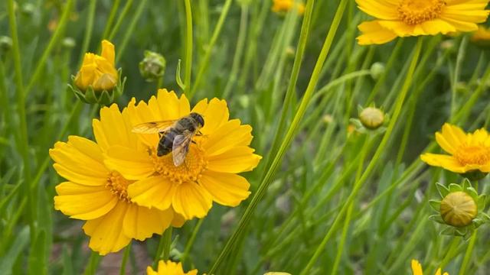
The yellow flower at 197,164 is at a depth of 32 cm.
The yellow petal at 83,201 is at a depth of 32 cm.
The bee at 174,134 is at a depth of 32 cm.
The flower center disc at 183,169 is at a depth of 32 cm.
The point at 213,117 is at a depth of 33 cm.
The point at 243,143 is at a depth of 32 cm.
